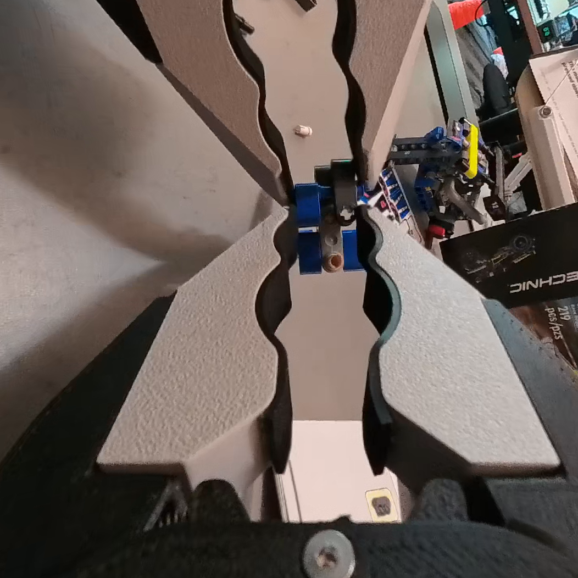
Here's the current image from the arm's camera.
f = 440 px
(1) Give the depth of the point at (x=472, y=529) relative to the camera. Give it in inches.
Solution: Roughly 2.1 in from the viewpoint.
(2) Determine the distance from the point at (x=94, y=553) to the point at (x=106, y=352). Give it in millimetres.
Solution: Close to 35 mm.
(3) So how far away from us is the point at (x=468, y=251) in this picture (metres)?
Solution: It's roughly 0.365 m from the lens.
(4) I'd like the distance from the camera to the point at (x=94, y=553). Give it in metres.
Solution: The camera is 0.059 m from the point at (x=94, y=553).
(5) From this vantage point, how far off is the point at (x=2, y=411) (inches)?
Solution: That's 4.8 in.
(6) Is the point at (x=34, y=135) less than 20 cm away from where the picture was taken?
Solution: Yes
